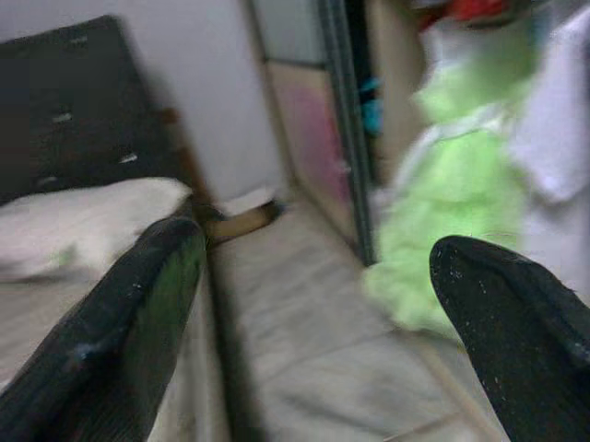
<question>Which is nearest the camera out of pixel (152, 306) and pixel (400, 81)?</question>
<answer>Pixel (152, 306).</answer>
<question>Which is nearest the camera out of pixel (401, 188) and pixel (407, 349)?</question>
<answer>Pixel (401, 188).</answer>
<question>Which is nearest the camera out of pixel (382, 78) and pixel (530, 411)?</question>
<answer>Pixel (530, 411).</answer>
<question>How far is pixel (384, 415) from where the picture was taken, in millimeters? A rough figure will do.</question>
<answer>824 millimetres.</answer>
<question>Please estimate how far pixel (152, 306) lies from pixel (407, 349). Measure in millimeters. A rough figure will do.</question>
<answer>980 millimetres.</answer>
